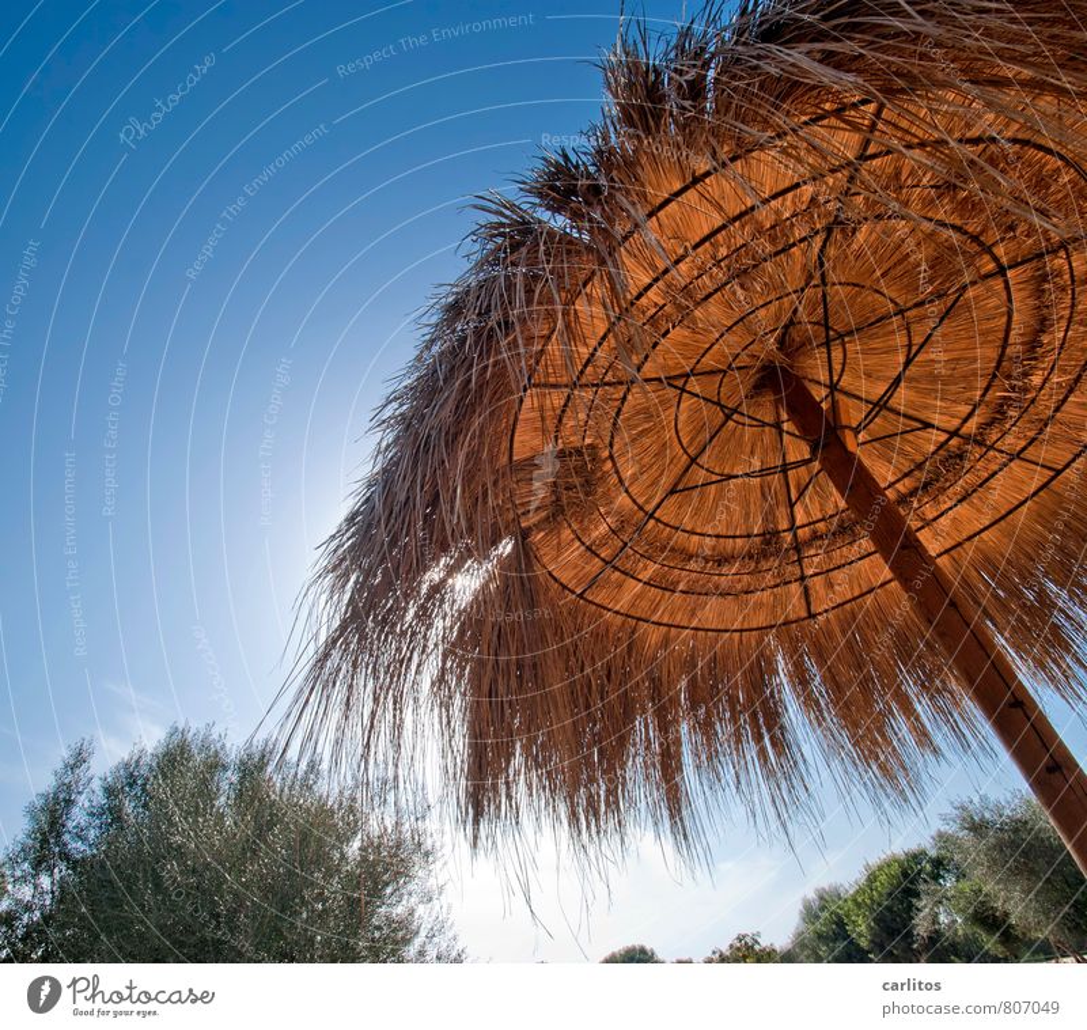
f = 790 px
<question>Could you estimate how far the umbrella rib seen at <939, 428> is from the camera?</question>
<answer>2.06 m</answer>
